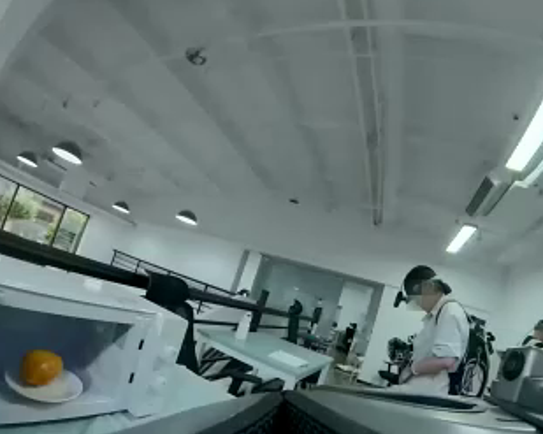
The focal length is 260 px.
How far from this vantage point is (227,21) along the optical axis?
100.70 inches

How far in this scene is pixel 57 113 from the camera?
4.230 meters

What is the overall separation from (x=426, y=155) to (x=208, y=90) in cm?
309.0

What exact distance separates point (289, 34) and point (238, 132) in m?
2.038

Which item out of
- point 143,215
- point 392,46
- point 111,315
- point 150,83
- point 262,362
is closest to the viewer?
point 111,315

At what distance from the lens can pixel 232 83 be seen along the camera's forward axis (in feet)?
11.150

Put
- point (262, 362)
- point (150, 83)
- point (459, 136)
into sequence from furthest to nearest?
1. point (150, 83)
2. point (459, 136)
3. point (262, 362)

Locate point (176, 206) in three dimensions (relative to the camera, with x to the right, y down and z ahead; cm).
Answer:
(-231.4, -30.0, 636.0)

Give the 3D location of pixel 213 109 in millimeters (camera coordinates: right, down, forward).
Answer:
(-869, -1647, 3972)

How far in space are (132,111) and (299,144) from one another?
2835 millimetres

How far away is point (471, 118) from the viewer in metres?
2.499

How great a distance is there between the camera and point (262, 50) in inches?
110.24

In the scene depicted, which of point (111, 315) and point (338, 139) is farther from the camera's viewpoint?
point (338, 139)

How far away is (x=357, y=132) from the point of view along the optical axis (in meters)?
3.501

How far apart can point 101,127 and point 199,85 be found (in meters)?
2.432

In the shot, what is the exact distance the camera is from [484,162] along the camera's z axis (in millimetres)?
2926

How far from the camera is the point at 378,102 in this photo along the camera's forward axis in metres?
2.848

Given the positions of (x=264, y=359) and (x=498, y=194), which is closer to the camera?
(x=264, y=359)

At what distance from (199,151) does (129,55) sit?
7.260 ft

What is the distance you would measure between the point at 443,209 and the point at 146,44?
5115 mm

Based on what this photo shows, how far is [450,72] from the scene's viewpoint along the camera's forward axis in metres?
2.179

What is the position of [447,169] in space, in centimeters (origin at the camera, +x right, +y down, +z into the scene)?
(244.1, -74.2, 336.9)

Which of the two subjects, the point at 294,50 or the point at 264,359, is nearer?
the point at 264,359
